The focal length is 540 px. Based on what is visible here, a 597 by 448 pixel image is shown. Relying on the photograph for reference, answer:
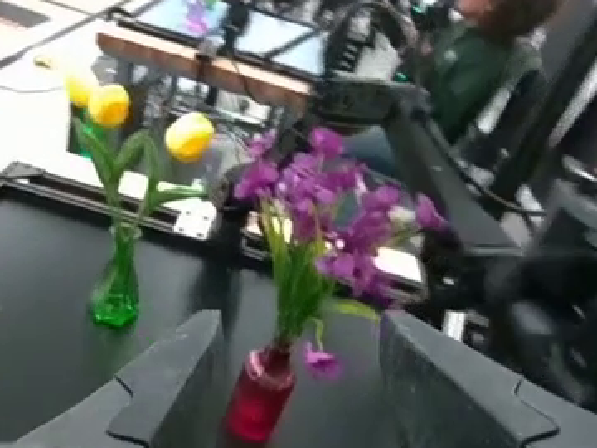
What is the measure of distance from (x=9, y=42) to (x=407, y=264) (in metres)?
3.60

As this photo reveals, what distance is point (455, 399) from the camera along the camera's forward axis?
0.07 meters

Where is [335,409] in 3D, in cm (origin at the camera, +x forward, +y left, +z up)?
(67.1, -4.6, -23.3)

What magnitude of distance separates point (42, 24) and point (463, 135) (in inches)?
133.04

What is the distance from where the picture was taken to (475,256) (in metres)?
0.43

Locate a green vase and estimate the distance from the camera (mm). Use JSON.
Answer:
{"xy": [115, 294], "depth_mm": 667}

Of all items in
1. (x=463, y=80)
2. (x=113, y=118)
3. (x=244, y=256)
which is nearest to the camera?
(x=113, y=118)

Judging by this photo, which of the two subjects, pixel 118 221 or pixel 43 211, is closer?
pixel 118 221

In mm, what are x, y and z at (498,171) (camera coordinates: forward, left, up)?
(783, -280, 73)

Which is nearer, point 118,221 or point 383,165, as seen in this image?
point 118,221

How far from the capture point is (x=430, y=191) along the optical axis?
1.601 ft

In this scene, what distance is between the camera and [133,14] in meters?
1.90

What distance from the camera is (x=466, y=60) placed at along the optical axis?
2007 mm

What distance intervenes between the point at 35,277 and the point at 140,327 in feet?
0.53

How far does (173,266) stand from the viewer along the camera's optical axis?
2.644 feet

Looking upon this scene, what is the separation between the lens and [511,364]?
15.17 inches

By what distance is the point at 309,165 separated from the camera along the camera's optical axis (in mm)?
454

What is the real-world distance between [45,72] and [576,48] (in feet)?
11.00

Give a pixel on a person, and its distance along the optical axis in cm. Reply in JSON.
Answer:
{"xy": [488, 25], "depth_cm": 193.6}
